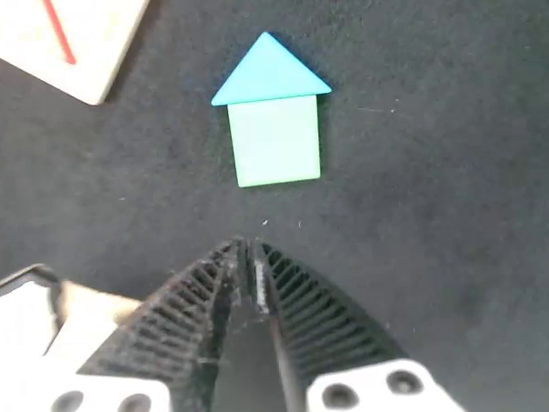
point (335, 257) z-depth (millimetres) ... 203
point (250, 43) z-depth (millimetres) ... 161
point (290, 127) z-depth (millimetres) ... 172
